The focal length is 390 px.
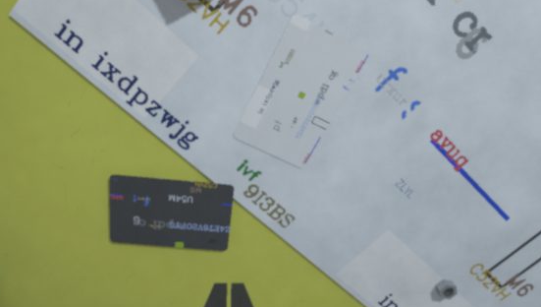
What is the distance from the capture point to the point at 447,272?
12.38 inches

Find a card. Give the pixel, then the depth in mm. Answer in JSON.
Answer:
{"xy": [170, 213], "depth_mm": 276}

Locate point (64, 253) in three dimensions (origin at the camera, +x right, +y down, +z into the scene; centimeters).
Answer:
(-15.4, 7.4, 28.4)

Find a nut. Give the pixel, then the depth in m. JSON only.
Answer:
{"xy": [447, 292], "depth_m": 0.318}

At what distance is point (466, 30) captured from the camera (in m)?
0.251

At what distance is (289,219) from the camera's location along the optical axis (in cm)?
28.7

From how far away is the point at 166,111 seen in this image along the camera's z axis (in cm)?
25.2

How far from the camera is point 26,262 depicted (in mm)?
284

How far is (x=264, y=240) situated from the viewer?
0.294 meters

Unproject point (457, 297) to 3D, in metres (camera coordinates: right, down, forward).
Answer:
(0.147, 0.114, 0.324)

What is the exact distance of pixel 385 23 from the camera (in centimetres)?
24.5

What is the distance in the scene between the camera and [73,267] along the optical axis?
0.946 ft
